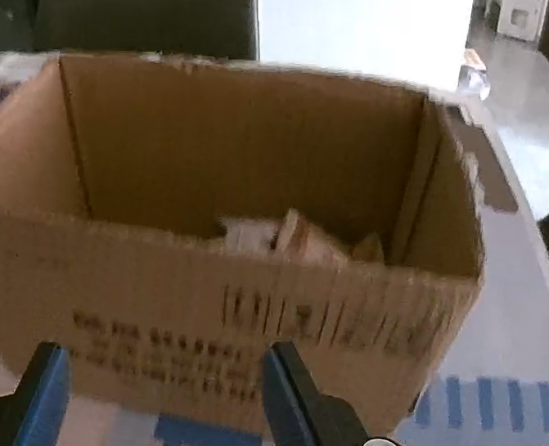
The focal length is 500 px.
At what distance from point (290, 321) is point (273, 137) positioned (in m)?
0.15

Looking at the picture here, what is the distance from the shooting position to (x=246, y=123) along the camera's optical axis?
11.77 inches

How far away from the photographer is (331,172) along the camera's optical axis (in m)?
0.31

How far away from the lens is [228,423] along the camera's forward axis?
0.26m

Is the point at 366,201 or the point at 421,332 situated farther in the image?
the point at 366,201

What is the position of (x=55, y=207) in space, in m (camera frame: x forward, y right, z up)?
(0.309, -0.143, 0.010)

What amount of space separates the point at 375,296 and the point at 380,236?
0.562ft

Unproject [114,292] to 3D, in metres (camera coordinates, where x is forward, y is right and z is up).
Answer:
(0.193, -0.063, -0.028)

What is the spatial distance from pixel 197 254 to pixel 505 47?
3.43 metres

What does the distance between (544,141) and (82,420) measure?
7.721 ft

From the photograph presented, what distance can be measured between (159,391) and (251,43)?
23.65 inches

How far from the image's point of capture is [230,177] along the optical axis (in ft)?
1.07

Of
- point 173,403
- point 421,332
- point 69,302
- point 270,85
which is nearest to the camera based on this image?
point 421,332

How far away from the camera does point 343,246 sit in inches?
12.71

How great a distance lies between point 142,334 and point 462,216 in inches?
5.78

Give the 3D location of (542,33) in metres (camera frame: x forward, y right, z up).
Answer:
(3.000, 1.943, 1.266)

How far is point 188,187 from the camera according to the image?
336 millimetres

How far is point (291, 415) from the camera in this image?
94 millimetres

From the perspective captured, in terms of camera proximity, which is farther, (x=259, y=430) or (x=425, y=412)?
(x=425, y=412)

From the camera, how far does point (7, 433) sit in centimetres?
7.4

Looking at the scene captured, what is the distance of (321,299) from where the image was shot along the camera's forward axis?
0.17m

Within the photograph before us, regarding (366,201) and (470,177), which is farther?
(366,201)

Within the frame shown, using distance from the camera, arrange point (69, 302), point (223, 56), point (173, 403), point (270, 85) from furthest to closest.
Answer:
point (223, 56) > point (270, 85) > point (173, 403) > point (69, 302)
